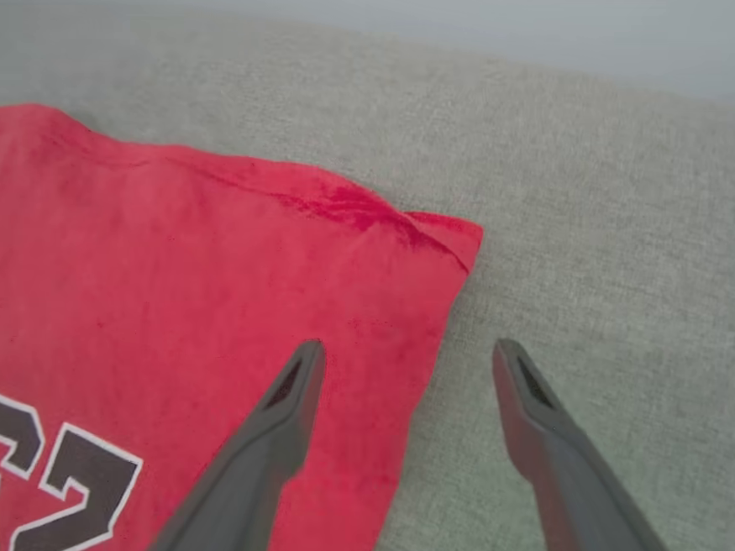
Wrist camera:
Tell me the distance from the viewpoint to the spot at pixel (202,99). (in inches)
9.6

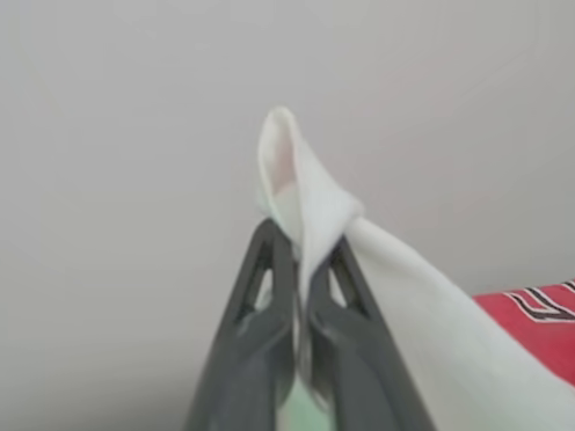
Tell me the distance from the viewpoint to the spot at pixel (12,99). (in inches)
14.4

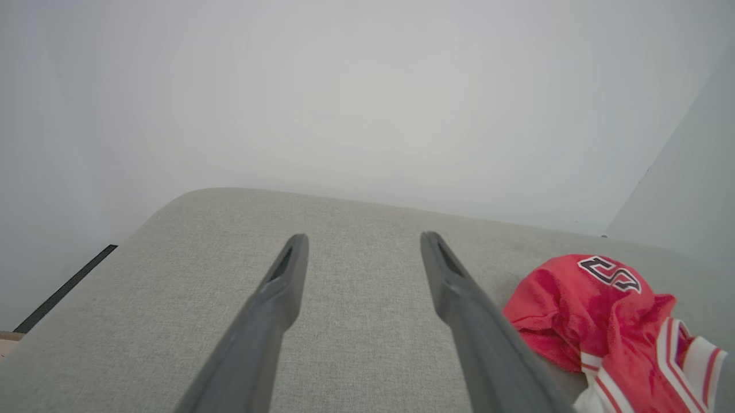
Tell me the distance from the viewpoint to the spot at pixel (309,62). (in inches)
20.4

